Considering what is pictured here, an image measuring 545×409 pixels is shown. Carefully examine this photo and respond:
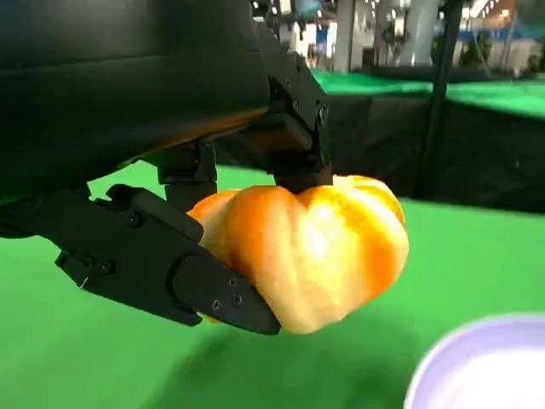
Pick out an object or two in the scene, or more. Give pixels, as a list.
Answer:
- roll [311,250]

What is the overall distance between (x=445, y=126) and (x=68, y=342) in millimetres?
708

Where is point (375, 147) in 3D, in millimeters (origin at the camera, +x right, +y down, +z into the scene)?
(223, -132, 763)

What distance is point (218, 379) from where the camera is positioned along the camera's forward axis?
6.87 inches

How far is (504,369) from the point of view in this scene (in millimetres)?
169

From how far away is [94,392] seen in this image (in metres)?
0.167

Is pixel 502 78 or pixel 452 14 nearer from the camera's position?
pixel 452 14

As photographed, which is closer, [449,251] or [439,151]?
[449,251]

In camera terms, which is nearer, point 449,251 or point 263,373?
point 263,373

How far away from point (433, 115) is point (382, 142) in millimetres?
121

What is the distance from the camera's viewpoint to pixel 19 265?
273mm

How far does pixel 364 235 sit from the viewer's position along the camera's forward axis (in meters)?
0.123

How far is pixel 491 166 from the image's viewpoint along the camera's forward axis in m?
0.669

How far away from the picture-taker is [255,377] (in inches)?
6.91

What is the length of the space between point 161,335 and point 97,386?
0.042 meters

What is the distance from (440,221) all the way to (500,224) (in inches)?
2.31

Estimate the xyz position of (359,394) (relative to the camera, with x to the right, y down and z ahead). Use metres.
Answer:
(0.041, 0.094, 0.166)

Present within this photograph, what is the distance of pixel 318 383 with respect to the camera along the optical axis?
0.172 meters
